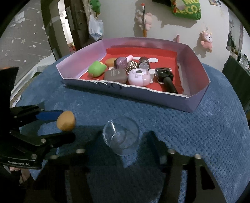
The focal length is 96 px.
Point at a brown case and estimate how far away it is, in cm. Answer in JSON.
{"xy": [115, 76], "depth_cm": 18.7}
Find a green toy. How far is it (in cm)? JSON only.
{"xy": [96, 68], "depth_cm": 20.6}
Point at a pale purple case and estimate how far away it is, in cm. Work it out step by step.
Pixel: (139, 77)
Edges: (127, 75), (151, 79)
Apparent size = sqrt((151 - 127)**2 + (79 - 75)**2) = 24 px
True size ~ 4.5 cm
Distance from the camera = focal length * true size / apparent size = 96 * 4.5 / 24 = 18.0 cm
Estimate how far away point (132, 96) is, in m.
0.163
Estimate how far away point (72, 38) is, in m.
0.511
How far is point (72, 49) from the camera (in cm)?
329.8
